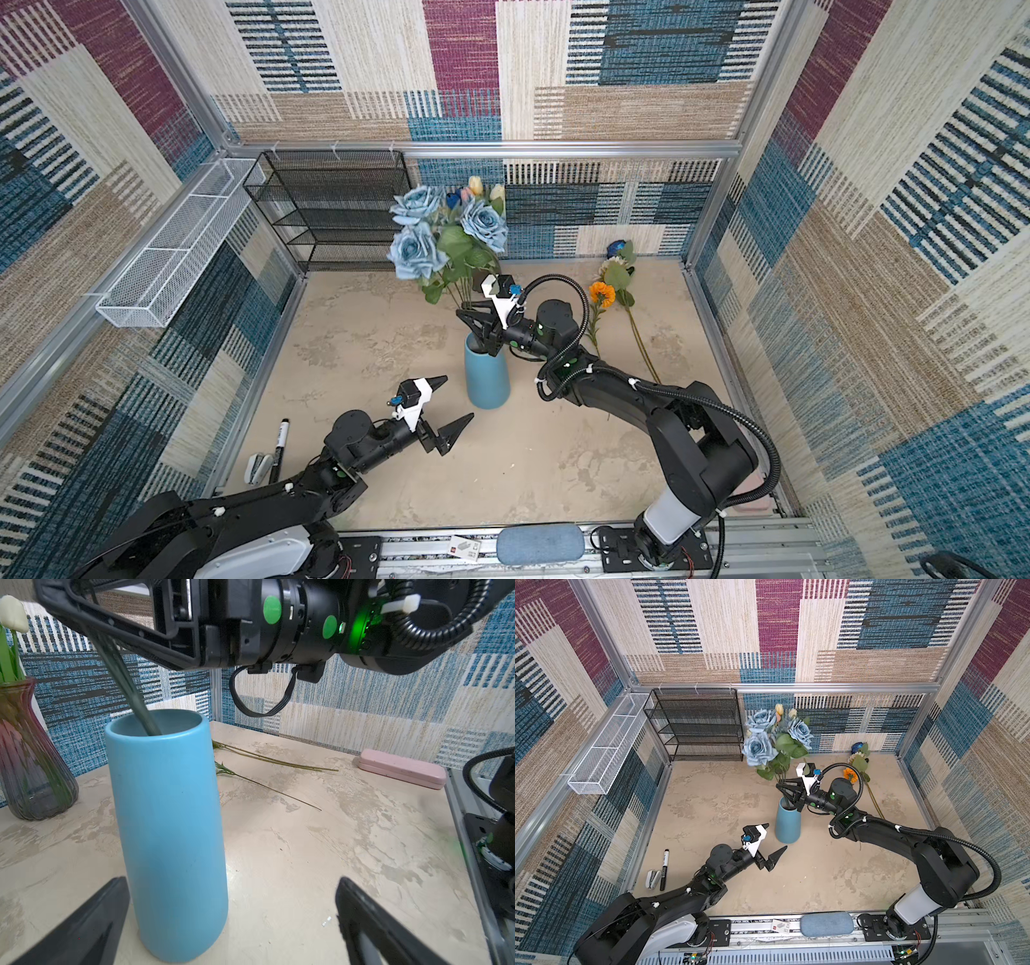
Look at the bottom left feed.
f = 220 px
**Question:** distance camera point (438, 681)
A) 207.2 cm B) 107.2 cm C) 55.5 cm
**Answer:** C

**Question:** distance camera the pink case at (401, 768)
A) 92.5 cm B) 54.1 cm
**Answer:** B

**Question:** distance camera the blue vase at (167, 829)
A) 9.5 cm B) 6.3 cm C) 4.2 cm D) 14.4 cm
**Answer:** D

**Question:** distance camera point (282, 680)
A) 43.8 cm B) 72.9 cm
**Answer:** B

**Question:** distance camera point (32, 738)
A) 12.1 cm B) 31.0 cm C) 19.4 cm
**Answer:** B

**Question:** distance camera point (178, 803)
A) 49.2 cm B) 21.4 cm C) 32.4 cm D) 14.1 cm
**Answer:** D

